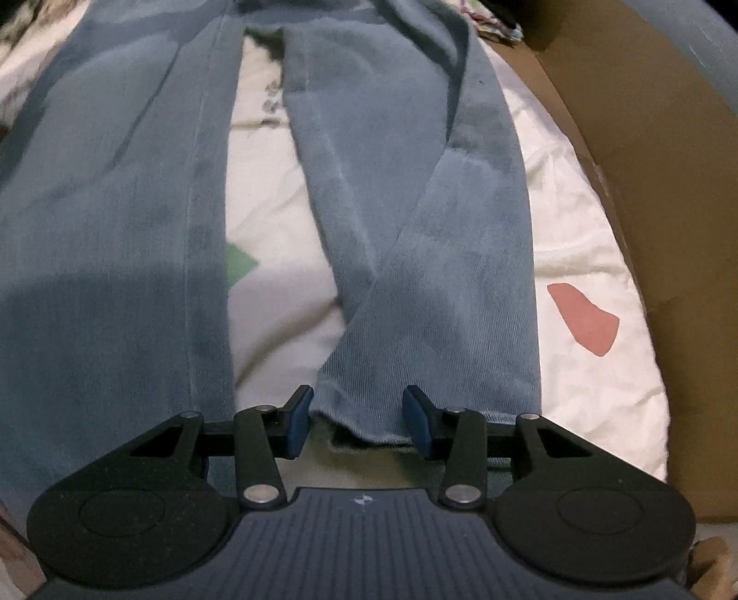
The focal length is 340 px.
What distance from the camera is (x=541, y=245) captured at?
0.24 meters

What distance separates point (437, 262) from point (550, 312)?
9.9cm

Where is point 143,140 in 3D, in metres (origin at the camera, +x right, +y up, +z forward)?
(-0.167, 0.130, 0.193)

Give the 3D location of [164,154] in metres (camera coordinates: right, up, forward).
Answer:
(-0.143, 0.112, 0.194)

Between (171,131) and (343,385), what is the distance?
221mm

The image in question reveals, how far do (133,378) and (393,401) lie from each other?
13.7 centimetres

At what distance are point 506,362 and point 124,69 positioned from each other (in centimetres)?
40.9

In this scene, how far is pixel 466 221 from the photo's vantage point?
21.7 centimetres

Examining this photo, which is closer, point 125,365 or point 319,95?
point 125,365

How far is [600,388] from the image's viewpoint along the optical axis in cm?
21.1

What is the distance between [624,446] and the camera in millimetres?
196

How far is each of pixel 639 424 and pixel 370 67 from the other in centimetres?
39.7

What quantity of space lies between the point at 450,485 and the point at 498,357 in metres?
0.12

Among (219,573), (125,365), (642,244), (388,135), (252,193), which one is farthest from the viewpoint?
(642,244)

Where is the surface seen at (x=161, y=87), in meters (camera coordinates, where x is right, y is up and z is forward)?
(-0.177, 0.195, 0.211)

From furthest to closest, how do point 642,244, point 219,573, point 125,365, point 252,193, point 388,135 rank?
point 642,244
point 388,135
point 252,193
point 125,365
point 219,573

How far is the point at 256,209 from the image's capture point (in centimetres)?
19.8

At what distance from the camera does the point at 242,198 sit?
0.20 meters

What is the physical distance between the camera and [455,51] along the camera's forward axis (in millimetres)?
284

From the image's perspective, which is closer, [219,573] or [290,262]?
[219,573]

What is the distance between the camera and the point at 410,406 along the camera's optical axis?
0.12m

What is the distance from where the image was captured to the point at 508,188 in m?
0.23

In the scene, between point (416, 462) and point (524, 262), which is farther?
point (524, 262)
